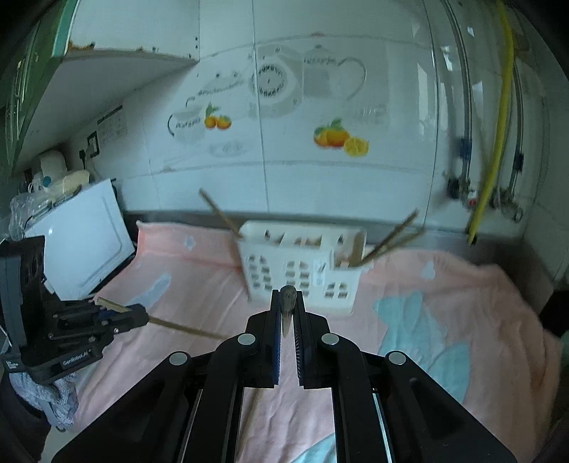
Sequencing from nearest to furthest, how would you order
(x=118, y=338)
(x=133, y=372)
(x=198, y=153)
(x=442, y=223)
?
1. (x=133, y=372)
2. (x=118, y=338)
3. (x=442, y=223)
4. (x=198, y=153)

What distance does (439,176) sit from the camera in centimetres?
32.2

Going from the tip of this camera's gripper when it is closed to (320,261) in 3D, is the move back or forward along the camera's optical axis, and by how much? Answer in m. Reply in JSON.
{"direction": "forward", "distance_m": 0.173}

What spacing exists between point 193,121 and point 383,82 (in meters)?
0.383

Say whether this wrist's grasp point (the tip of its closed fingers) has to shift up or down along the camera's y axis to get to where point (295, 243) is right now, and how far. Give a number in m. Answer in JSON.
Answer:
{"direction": "up", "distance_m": 0.035}

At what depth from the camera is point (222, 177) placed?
0.449 metres

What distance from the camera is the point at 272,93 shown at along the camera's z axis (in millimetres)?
330

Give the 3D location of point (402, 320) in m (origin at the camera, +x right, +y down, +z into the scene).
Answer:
(0.212, 0.139, 0.333)

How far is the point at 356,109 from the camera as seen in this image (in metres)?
0.310

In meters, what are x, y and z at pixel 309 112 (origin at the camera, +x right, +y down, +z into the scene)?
(0.045, -0.227, 0.335)

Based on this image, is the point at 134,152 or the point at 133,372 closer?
the point at 133,372

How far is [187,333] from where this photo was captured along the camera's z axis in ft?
1.101

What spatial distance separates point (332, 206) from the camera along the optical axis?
420 mm

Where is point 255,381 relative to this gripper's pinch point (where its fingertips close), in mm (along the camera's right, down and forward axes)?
(-11, 13, -63)

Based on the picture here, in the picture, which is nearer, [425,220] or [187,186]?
[425,220]

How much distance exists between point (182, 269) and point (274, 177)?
0.311 metres

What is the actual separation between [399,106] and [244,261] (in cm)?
37.5

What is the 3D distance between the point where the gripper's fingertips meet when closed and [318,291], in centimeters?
21.6

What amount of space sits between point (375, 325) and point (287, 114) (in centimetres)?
40.1

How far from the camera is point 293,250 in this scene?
30.1 centimetres

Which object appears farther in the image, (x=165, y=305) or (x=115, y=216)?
(x=115, y=216)

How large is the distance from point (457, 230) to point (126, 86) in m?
0.815

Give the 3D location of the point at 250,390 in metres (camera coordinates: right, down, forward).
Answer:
(-0.046, 0.205, 0.251)

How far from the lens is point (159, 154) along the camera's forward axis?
454 millimetres

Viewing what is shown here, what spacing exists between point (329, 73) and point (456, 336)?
50.8 centimetres

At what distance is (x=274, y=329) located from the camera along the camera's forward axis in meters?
0.088

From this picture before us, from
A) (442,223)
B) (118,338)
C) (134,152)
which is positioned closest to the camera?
(118,338)
